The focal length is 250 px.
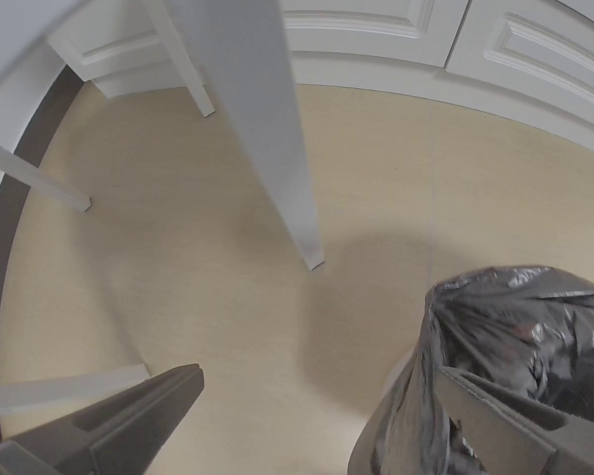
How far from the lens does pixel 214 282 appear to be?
1.230ft

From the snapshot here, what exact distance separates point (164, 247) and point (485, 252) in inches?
20.47

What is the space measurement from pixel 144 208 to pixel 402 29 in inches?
20.56

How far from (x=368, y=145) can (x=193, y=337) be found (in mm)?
417

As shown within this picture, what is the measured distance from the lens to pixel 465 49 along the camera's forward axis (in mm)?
286

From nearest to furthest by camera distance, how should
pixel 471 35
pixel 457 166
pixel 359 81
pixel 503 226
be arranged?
1. pixel 471 35
2. pixel 503 226
3. pixel 457 166
4. pixel 359 81

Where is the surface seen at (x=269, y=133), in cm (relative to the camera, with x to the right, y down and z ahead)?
(-1.0, -3.8, 8.9)

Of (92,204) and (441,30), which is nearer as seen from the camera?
(441,30)

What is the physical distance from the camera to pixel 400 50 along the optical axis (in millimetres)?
328

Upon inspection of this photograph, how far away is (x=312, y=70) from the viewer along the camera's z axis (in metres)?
0.419

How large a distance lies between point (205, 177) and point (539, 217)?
1.958ft

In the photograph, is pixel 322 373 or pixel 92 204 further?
pixel 92 204

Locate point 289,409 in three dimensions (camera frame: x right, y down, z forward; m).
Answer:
(-0.013, 0.239, 0.311)

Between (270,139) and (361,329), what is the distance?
30.4 centimetres

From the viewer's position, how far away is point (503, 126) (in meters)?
0.385

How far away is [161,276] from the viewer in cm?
39.0

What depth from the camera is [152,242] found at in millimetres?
409

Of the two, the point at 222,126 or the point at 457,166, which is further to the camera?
the point at 222,126

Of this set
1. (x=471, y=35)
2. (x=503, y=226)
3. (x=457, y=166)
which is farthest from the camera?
(x=457, y=166)

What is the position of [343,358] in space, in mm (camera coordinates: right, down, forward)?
(62, 165, 321)

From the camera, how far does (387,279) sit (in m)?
0.343

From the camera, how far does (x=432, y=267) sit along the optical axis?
33.8 cm

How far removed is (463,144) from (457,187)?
94 millimetres
